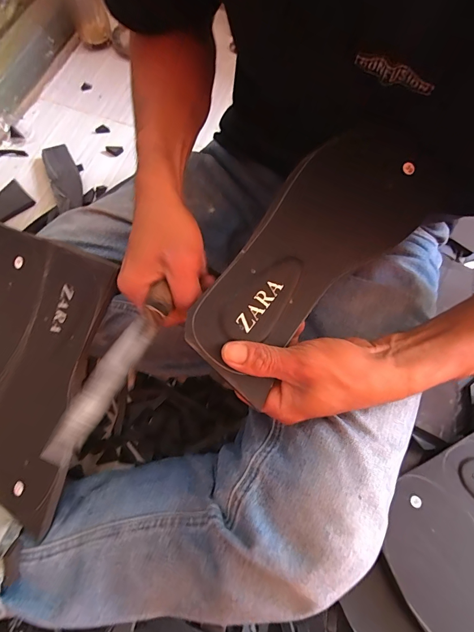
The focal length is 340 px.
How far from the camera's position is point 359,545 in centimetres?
21.8

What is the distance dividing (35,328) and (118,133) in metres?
0.451

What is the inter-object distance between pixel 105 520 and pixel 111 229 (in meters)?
0.292

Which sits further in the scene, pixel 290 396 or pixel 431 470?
pixel 431 470

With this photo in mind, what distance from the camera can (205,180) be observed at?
415 millimetres

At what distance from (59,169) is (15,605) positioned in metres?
0.560

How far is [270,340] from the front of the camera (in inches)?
10.01

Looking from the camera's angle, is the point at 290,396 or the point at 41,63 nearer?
the point at 290,396

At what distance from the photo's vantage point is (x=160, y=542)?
268mm

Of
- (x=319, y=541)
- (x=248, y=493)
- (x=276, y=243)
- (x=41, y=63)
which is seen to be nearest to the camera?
(x=319, y=541)

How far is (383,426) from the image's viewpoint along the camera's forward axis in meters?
0.252

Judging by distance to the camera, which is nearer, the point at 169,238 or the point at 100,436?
the point at 169,238

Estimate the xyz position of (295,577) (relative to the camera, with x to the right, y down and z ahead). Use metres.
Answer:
(0.036, 0.163, 0.213)

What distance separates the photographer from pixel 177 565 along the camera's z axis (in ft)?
0.853

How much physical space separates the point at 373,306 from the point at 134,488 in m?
0.272

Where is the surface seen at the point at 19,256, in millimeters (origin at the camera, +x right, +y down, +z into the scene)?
(-210, -57, 331)

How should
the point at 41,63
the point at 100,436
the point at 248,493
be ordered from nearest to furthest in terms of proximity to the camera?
the point at 248,493
the point at 100,436
the point at 41,63

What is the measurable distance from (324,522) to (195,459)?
0.137 metres

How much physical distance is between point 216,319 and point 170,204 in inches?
3.69

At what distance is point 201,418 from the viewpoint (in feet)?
1.423

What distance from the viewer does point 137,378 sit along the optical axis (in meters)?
0.461

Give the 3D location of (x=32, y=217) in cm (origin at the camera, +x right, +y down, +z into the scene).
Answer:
(-33.0, -15.9, 55.2)

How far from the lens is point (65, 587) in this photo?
11.52 inches
